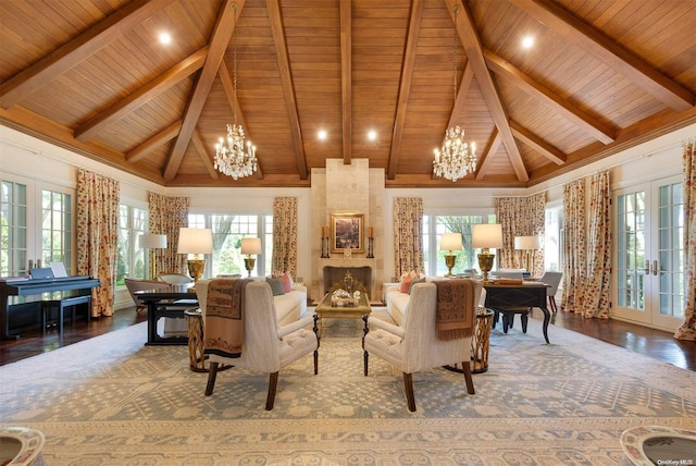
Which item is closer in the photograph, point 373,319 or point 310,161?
point 373,319

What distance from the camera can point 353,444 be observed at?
7.13 feet

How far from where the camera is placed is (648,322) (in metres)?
5.33

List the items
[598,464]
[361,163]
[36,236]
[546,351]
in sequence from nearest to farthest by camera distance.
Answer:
1. [598,464]
2. [546,351]
3. [36,236]
4. [361,163]

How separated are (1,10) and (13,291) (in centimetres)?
341

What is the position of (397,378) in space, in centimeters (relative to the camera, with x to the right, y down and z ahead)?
(48, 142, 322)

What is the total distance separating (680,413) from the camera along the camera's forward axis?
2529mm

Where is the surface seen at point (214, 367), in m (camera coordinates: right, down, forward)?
(-1.17, 1.18, 2.90)

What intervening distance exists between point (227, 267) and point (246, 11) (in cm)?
609

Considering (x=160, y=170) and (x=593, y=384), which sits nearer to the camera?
(x=593, y=384)

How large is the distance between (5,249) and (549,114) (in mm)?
9590

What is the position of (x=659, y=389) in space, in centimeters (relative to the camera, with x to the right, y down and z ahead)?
(277, 139, 293)

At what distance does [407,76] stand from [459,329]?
525 centimetres

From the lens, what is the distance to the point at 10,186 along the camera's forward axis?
4.98 m

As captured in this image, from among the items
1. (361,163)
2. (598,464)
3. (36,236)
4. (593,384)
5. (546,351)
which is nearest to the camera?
(598,464)

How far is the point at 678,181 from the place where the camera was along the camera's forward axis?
4.98m

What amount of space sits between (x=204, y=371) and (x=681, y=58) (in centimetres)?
684

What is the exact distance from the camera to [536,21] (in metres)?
4.95

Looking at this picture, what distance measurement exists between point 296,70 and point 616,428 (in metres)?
6.76

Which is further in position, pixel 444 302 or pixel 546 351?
pixel 546 351

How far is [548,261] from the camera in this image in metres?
8.10

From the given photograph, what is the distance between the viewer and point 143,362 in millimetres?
3717

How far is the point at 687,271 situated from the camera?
4582 millimetres
